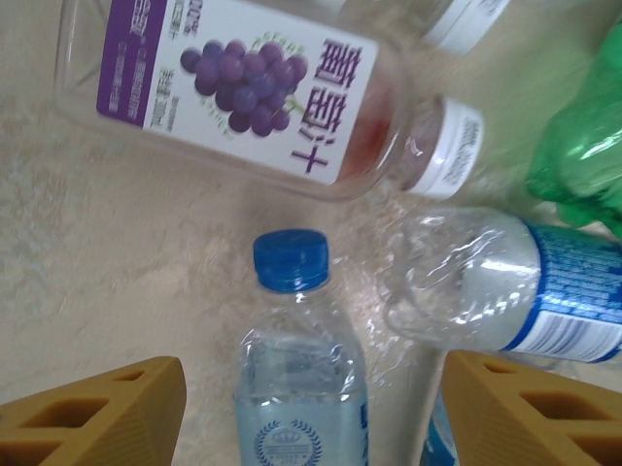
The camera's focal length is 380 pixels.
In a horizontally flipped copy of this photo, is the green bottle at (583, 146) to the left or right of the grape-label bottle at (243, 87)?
left
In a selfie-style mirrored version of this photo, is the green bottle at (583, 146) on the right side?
no
